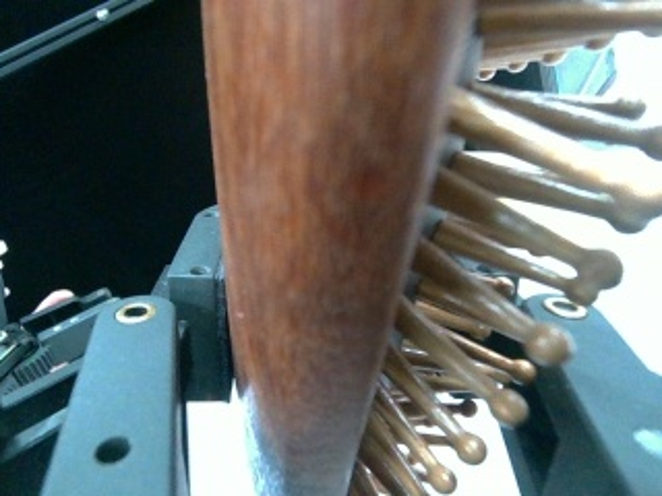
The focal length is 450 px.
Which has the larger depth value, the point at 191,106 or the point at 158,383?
The point at 191,106.
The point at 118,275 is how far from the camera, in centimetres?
I'd say 118.1 cm.
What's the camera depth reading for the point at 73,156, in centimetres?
It's roughly 103.2 cm from the lens.
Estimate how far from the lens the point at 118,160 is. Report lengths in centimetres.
It's about 109.1 cm away.
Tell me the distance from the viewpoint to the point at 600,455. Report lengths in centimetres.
The camera is 5.6 cm from the point at 600,455.
